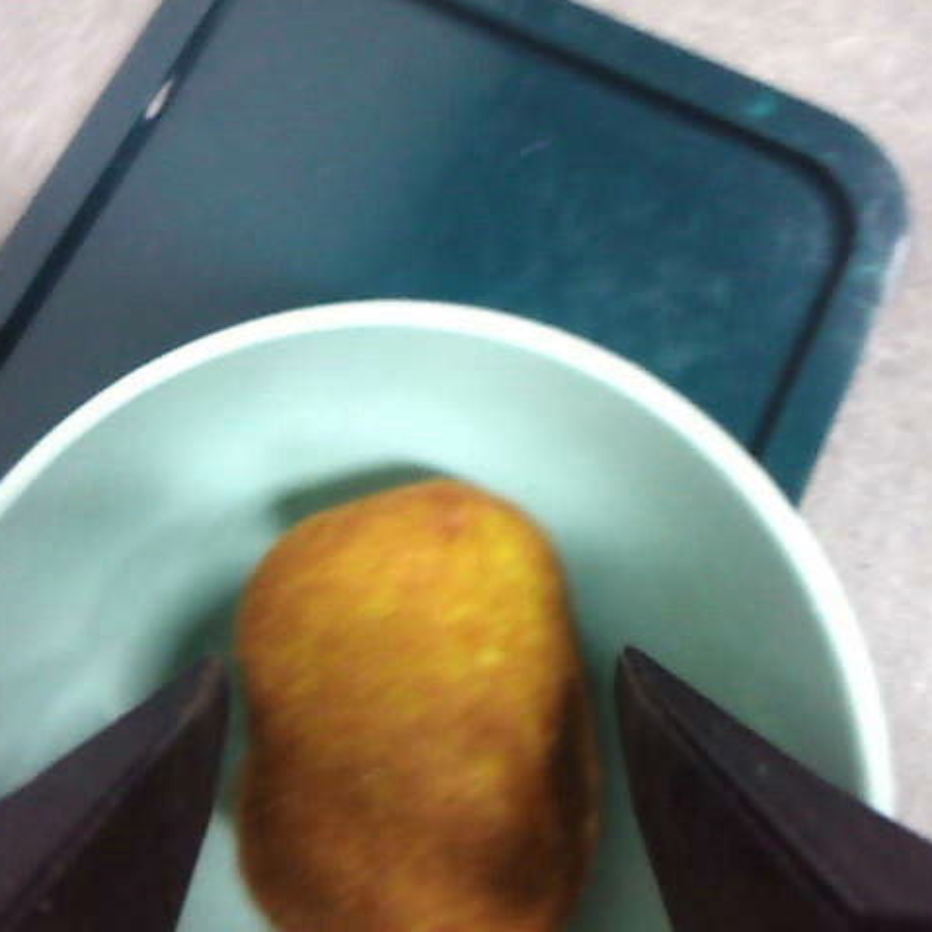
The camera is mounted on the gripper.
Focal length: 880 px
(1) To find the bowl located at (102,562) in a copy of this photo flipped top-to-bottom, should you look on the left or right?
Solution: Left.
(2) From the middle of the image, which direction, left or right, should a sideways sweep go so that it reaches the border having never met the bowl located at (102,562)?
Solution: Right.
